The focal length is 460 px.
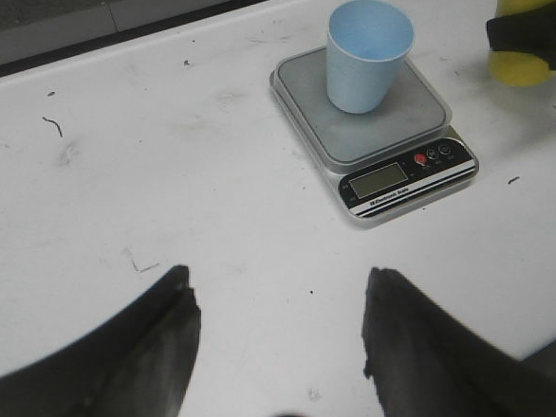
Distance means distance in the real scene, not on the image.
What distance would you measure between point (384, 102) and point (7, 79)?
0.404 m

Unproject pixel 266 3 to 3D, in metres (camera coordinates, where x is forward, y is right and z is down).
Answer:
(0.583, -0.015, -0.259)

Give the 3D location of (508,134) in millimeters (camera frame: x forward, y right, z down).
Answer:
(495, 247, -80)

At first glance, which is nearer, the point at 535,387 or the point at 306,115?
the point at 535,387

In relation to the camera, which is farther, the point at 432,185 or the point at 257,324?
the point at 432,185

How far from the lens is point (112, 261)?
0.414 m

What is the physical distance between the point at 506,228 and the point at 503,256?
3.0 cm

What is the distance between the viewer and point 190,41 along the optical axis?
1.794ft

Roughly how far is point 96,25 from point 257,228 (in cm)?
30.2

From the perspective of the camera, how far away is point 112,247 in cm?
42.0

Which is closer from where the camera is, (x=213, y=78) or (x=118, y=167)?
(x=118, y=167)

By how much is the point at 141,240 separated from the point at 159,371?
346 mm

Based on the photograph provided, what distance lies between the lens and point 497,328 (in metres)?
0.395

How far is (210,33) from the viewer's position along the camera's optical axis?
0.554 m

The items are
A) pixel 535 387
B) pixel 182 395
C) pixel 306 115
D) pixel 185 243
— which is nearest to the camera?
pixel 535 387

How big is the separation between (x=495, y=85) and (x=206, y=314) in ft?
1.339

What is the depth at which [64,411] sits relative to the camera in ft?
0.205

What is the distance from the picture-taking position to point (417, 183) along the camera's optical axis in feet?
1.432

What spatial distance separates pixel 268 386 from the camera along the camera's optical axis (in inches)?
14.50

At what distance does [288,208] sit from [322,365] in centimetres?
14.5

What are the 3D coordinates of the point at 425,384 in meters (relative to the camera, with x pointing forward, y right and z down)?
(0.086, 0.027, 0.032)

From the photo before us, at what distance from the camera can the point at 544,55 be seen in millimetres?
382

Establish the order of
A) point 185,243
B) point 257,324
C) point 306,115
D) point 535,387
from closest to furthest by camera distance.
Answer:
point 535,387 → point 257,324 → point 185,243 → point 306,115
